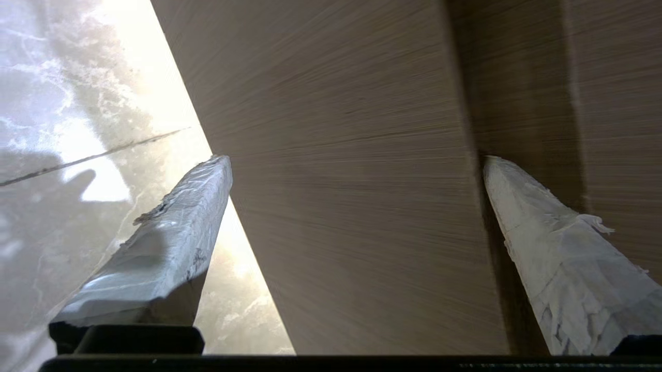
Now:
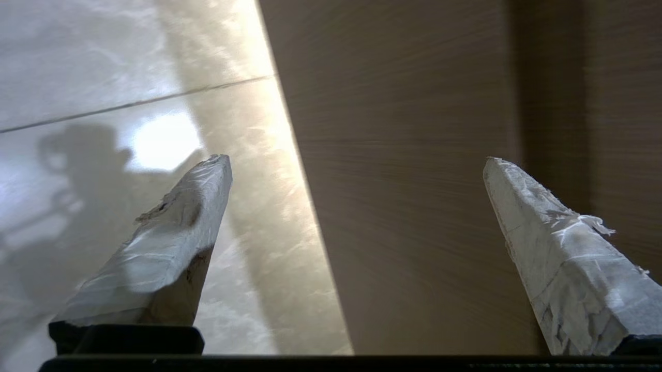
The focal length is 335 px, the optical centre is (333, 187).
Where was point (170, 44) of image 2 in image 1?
[81, 99]
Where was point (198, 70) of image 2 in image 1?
[120, 124]
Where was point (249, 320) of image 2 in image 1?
out of view
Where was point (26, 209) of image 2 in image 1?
out of view
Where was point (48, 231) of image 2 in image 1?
out of view
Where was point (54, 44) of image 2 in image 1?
out of view
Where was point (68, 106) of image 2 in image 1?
out of view
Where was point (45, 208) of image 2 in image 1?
out of view
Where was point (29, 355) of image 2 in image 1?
out of view
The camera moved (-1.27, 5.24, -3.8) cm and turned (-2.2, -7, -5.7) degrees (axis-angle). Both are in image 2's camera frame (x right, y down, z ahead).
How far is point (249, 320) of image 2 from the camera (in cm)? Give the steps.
In image 1: out of view, so can't triangulate
Depth ≈ 58.1 cm
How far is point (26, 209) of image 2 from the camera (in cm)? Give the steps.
In image 1: out of view, so can't triangulate
Depth ≈ 42.0 cm
